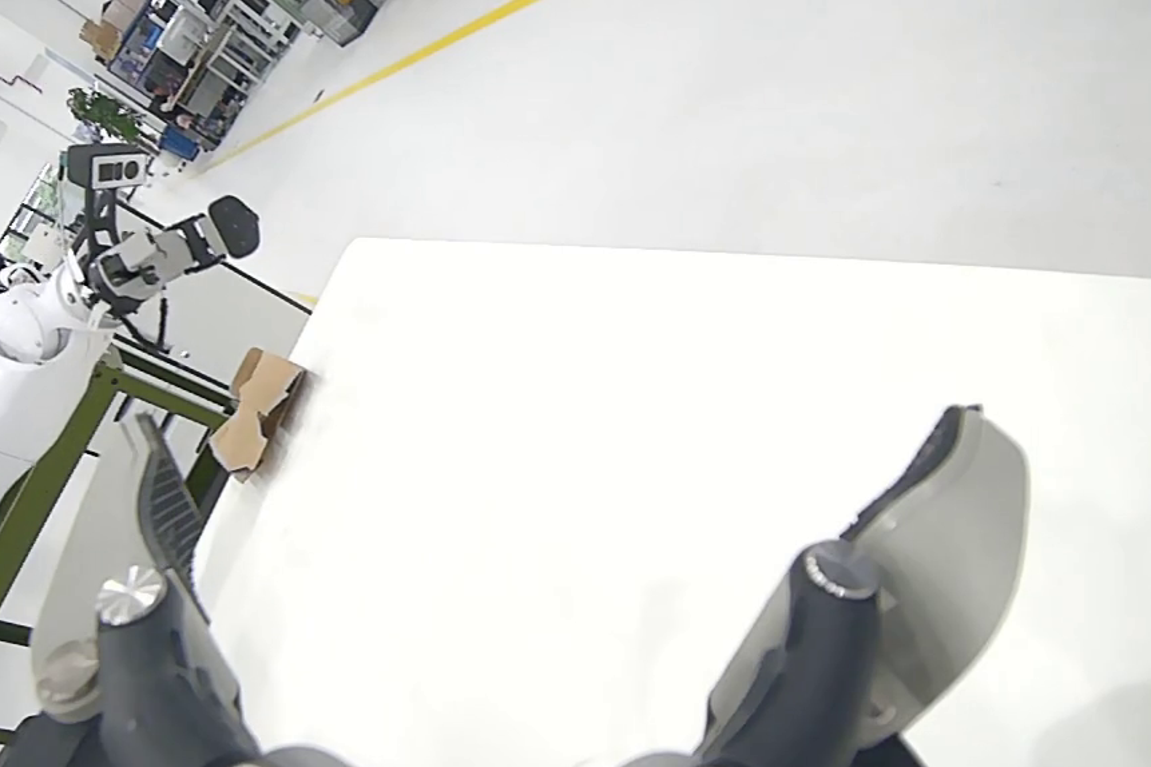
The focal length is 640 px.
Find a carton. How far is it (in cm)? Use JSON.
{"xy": [261, 413], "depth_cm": 75.7}
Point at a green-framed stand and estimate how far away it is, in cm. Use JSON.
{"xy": [24, 521], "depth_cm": 90.5}
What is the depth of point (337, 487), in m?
0.620
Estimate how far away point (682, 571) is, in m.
0.323
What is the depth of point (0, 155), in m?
5.179
